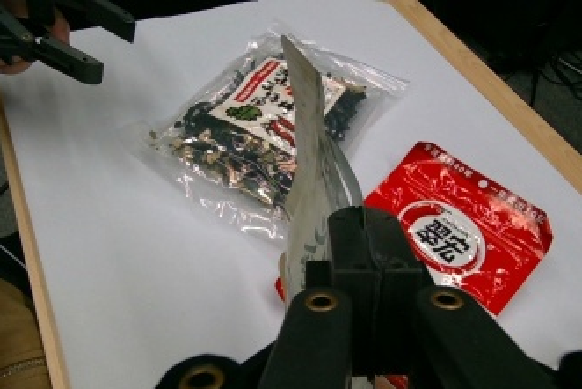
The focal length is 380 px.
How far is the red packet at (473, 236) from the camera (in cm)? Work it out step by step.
Real span ≈ 15.3 cm
Endpoints: (385, 181), (530, 272)
Span in the image = sqrt((530 - 385)^2 + (272 - 181)^2) = 171 px
Depth = focal length * real span / span in the image = 380 * 15.3 / 171 = 34.0 cm
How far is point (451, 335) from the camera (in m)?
0.062
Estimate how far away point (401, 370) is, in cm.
8.2
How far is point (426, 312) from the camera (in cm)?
6.8
